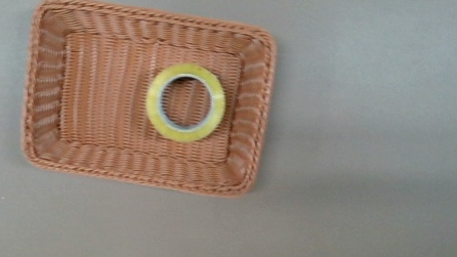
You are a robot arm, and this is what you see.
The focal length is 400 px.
(1) Would a 7.5 inches slot accommodate the tape widthwise? Answer yes or no.
Solution: yes
(2) how far away is the basket from the camera in this shot
Solution: It's 23.3 inches away.
(3) Give me the depth of the tape.
Solution: It's roughly 22.8 inches from the lens.
